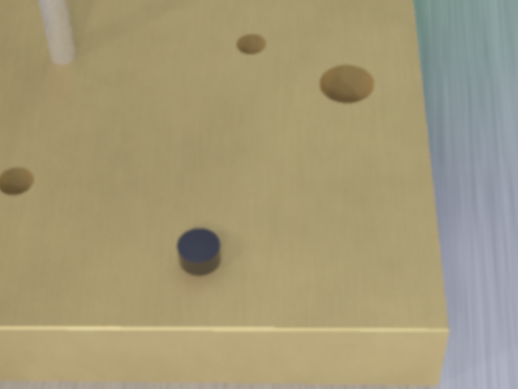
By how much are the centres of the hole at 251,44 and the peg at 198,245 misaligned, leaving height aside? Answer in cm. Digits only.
8.6
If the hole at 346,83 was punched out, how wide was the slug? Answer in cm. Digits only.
1.7
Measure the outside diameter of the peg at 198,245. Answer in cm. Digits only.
1.2
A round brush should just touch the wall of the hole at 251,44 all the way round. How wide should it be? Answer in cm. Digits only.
1.0
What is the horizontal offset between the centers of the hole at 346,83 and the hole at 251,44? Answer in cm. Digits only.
3.5
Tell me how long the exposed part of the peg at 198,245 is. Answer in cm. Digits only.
0.6
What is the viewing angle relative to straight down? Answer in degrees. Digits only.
40
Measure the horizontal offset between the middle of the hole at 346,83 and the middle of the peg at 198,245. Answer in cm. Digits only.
7.9
